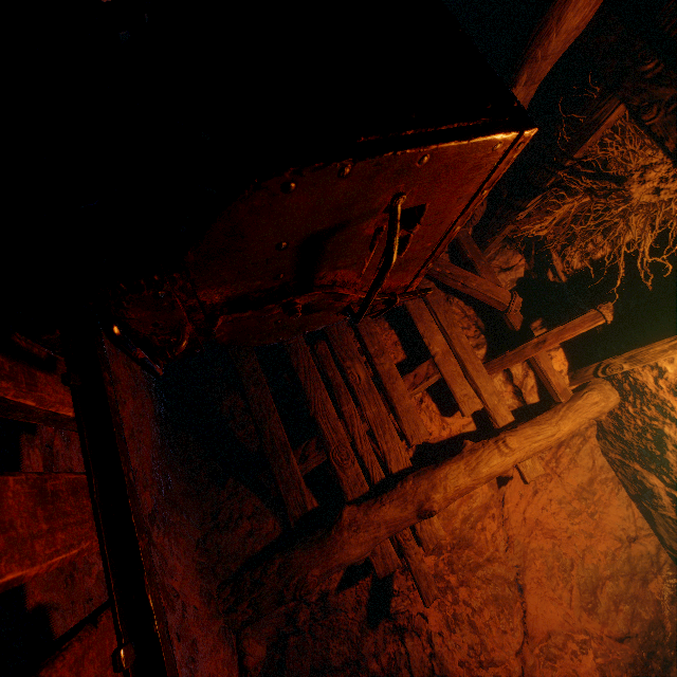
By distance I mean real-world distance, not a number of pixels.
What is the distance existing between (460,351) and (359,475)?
1.79 meters

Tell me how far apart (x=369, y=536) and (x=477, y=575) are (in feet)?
5.21

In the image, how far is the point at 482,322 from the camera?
14.4 ft

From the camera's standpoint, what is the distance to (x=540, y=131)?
3.51 metres

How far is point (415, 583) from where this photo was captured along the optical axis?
2969 millimetres

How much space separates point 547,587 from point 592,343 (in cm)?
265

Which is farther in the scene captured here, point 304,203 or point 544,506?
point 544,506

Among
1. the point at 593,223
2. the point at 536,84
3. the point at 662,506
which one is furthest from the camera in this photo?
the point at 662,506

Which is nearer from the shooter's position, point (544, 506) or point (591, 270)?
point (591, 270)

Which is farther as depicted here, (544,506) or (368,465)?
(544,506)

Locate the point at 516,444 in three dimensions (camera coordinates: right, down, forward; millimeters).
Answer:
(1728, 1031, 3281)

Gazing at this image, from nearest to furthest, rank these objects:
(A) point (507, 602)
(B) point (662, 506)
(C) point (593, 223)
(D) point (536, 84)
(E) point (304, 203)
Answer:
1. (E) point (304, 203)
2. (D) point (536, 84)
3. (C) point (593, 223)
4. (A) point (507, 602)
5. (B) point (662, 506)

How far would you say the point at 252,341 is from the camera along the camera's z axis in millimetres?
1443

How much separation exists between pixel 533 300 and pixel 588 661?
3772mm

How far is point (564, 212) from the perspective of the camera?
9.00 ft

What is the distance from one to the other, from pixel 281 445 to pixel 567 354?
3.28 metres

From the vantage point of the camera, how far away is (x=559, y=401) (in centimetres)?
370

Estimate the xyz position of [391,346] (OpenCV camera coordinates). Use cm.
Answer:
(65, 10, 410)

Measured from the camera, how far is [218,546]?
2.72 m

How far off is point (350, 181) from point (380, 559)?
318 cm

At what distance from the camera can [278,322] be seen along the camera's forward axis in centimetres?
137

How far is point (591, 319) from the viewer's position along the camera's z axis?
11.1ft

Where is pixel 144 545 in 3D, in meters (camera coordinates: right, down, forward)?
(-0.64, 0.68, 1.11)
